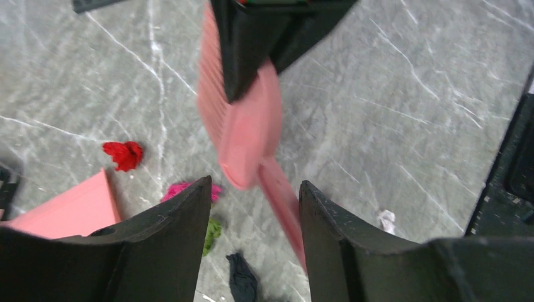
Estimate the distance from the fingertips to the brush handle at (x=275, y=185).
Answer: 1.3 cm
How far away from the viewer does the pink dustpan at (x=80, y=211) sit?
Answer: 32.6 cm
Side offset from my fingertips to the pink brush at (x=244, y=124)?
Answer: Left: 0.8 cm
